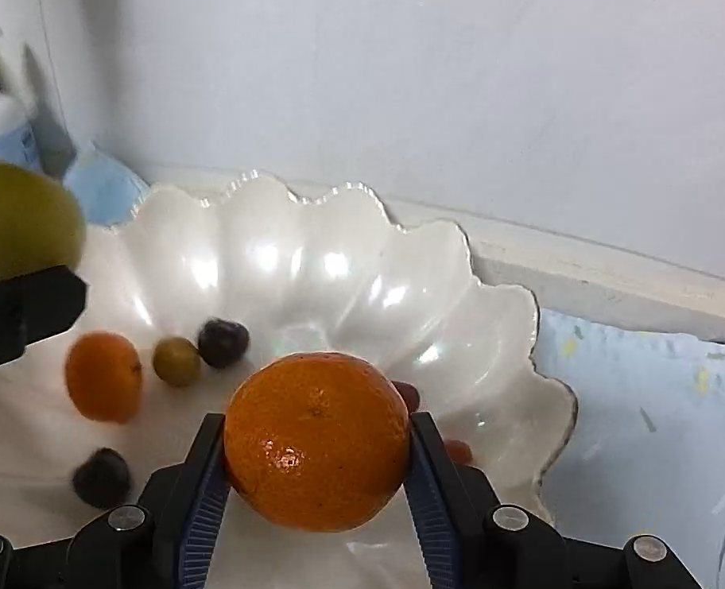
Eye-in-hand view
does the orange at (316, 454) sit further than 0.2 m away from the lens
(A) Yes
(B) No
(B) No
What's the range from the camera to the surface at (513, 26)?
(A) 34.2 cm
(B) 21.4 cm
(B) 21.4 cm
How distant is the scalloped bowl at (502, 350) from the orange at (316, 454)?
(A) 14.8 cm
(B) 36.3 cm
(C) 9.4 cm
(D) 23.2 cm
(A) 14.8 cm
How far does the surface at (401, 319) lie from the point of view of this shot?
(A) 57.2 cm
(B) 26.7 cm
(B) 26.7 cm
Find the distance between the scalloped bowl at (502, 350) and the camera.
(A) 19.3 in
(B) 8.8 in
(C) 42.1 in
(B) 8.8 in
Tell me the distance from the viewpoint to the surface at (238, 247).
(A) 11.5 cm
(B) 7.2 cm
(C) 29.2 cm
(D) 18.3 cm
(C) 29.2 cm
